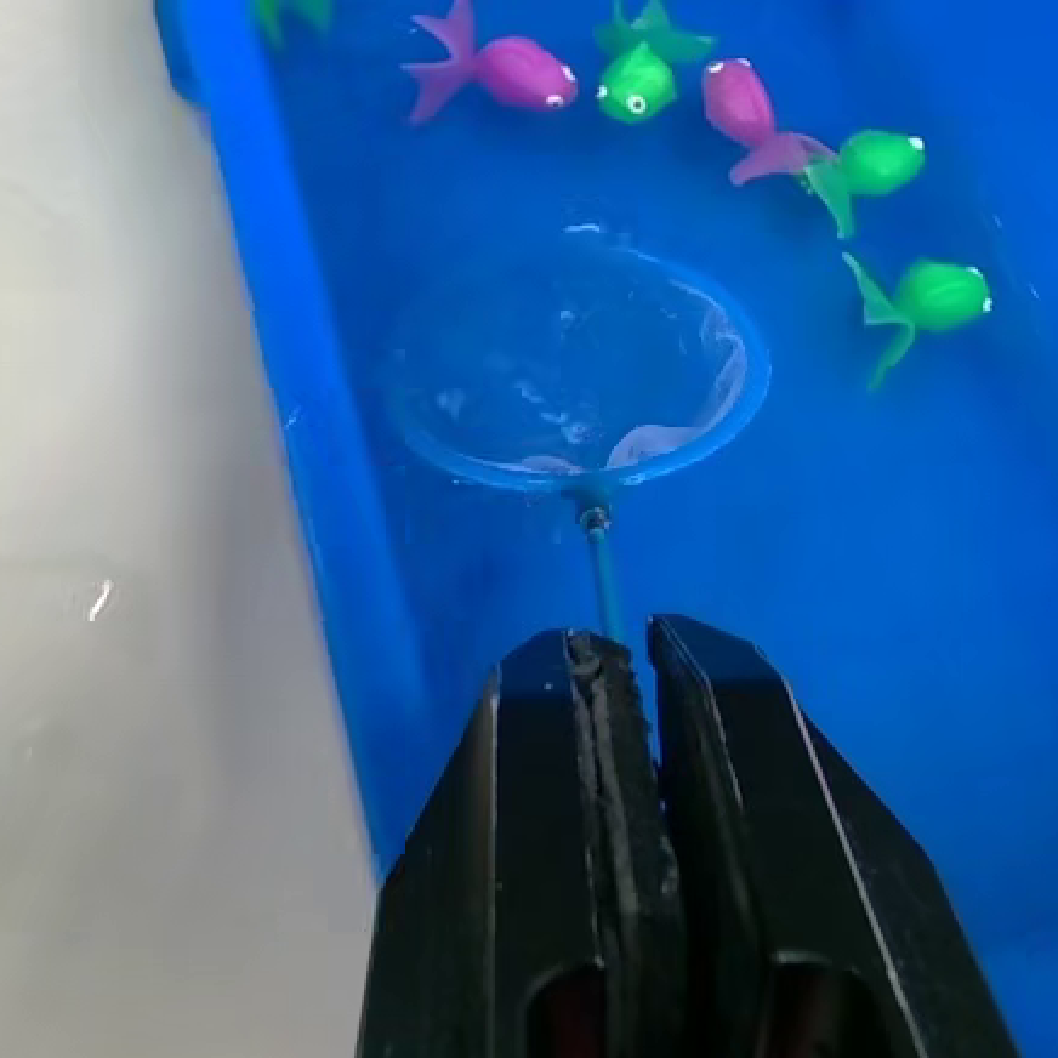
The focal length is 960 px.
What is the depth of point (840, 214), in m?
0.21
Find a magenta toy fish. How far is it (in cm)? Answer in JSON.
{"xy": [736, 98], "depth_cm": 21.1}
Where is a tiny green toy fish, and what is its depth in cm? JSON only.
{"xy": [940, 297], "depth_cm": 20.3}
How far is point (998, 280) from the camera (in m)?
0.21
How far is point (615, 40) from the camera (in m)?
0.22
